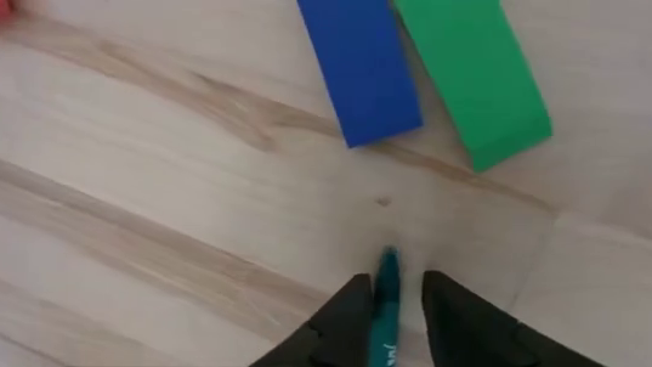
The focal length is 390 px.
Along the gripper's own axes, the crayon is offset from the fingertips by 0.4 centimeters to the left, 0.5 centimeters down and 1.2 centimeters back.
